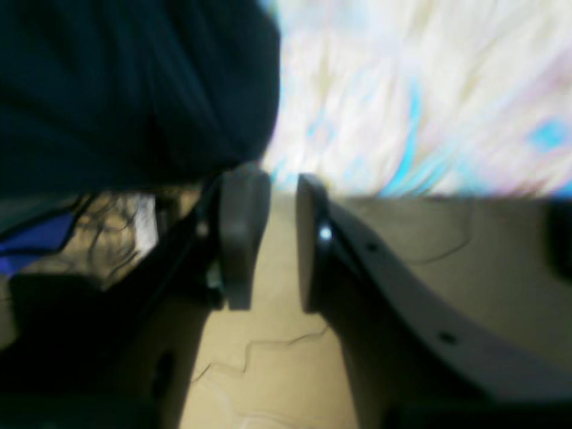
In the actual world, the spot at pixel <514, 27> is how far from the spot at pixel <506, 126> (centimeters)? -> 4.1 cm.
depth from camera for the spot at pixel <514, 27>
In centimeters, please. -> 13.9 cm.
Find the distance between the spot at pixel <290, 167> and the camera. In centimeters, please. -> 15.5 cm.
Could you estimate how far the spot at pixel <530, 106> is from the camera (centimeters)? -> 15.2 cm.
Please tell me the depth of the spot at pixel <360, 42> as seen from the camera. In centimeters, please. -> 13.8 cm.
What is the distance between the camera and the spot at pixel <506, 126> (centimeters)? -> 15.4 cm.
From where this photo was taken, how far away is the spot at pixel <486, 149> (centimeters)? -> 15.8 cm.
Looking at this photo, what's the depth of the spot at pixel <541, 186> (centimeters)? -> 16.6 cm.
